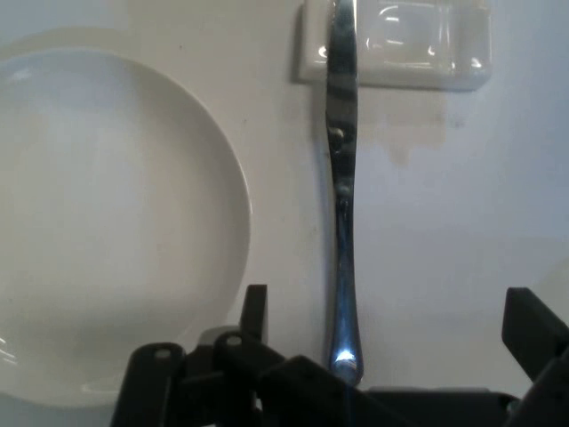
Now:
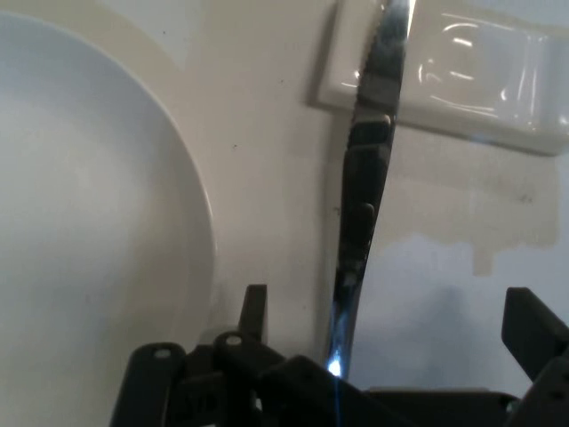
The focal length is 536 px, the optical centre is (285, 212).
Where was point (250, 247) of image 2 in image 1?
[267, 192]
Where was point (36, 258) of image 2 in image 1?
[115, 223]
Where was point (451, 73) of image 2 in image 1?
[388, 41]
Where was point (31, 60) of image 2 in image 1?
[89, 80]
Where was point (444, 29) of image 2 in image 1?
[380, 13]
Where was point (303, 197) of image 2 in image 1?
[299, 149]
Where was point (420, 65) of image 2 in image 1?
[367, 39]
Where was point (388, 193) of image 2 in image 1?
[360, 136]
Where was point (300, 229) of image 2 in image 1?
[301, 172]
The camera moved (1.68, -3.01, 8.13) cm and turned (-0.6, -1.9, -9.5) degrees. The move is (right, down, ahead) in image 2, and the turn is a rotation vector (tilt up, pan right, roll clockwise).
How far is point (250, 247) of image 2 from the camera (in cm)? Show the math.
In image 1: (267, 192)
Lens distortion: small
With the camera's turn undone = (267, 192) rotated by (0.6, 1.9, 9.5) degrees = (289, 185)
Parallax in y = 185 - 247 = -62 px
Pixels from centre = 185 - 212 = -27 px
Depth = (focal length * move down - pixels from centre * move ahead) / parallax = (536 * (-3.01) - (-27) * 8.13) / (-62) = (-1613.36 - (-219.51)) / (-62) = -1393.85 / (-62) = 22.5 cm
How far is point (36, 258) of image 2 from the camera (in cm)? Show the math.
In image 1: (115, 223)
Lens distortion: small
With the camera's turn undone = (115, 223) rotated by (0.6, 1.9, 9.5) degrees = (135, 191)
Parallax in x = 135 - 36 = 99 px
Pixels from centre = 135 - 285 = -150 px
Depth = (focal length * move right - pixels from centre * move ahead) / parallax = (536 * 1.68 - (-150) * 8.13) / 99 = (900.48 - (-1219.5)) / 99 = 2119.98 / 99 = 21.4 cm
